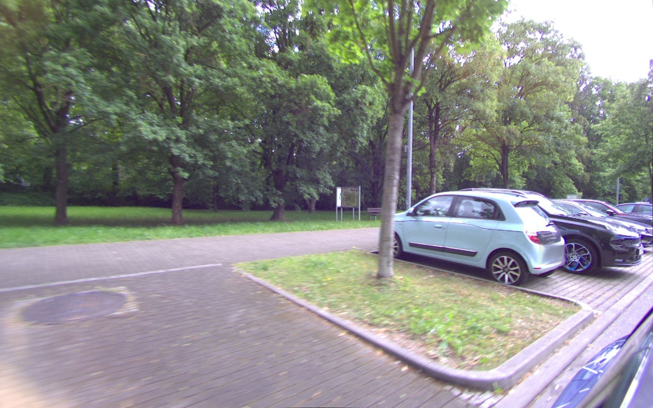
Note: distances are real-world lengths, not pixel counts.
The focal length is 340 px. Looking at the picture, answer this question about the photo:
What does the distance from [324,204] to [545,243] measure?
3113 cm

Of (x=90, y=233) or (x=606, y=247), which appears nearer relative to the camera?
(x=606, y=247)

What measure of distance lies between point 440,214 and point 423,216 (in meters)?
0.34

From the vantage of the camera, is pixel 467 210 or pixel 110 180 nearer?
pixel 467 210

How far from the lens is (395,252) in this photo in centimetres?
745

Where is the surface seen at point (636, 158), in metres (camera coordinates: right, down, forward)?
(19.64, -2.49, 21.11)

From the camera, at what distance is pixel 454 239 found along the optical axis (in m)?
6.42

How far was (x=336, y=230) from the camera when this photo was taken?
1129 cm

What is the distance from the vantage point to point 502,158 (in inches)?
1132

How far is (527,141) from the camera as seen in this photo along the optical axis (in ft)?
82.2

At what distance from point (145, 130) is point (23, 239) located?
12.9 ft

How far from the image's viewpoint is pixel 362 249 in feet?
26.1

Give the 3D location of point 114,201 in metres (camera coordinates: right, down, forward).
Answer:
(-19.34, 0.15, 31.40)

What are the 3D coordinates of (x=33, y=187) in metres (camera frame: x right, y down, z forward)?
(-26.51, -1.12, 31.00)

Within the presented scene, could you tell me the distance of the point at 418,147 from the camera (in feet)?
88.5

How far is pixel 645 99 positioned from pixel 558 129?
15.0ft

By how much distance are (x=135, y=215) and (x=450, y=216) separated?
16.9 meters

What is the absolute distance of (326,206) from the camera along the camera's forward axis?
3688 centimetres

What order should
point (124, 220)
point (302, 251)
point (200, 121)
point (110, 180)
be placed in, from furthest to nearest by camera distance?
point (110, 180) > point (124, 220) > point (200, 121) > point (302, 251)

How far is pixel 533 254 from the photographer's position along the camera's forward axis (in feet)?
17.8

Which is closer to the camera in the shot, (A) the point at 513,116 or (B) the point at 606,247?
(B) the point at 606,247

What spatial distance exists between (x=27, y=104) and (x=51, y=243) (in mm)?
10571

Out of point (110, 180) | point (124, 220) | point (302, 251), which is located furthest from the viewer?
point (110, 180)
